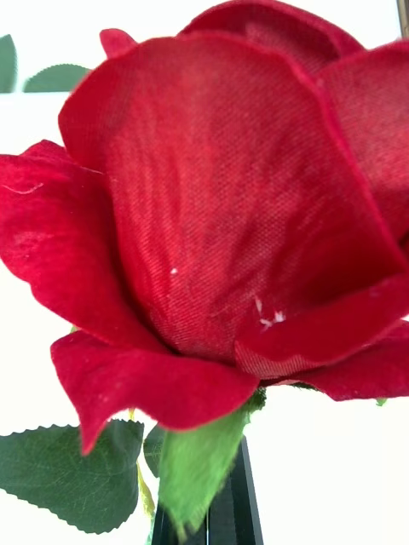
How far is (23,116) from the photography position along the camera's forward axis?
0.271m

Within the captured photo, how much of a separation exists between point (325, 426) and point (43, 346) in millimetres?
249

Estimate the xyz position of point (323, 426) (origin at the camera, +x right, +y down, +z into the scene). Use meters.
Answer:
(0.107, 0.132, 0.288)

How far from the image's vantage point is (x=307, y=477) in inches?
11.29

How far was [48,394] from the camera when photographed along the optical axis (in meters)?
0.271

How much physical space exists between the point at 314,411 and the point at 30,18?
408 millimetres

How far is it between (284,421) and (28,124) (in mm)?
328

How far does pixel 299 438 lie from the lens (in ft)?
0.942

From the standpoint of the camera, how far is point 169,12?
287mm

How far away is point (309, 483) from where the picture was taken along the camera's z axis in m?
0.287

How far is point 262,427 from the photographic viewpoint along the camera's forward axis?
0.934 ft

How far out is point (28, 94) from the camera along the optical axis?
0.890ft

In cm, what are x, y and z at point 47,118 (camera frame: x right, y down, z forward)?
(-12.6, -12.8, 27.3)

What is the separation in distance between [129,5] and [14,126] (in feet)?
0.467

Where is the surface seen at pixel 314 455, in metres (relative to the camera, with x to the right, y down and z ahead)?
(0.099, 0.157, 0.287)

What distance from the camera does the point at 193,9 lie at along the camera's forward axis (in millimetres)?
290

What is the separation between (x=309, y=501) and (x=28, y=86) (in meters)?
0.423

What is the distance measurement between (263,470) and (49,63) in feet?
1.271
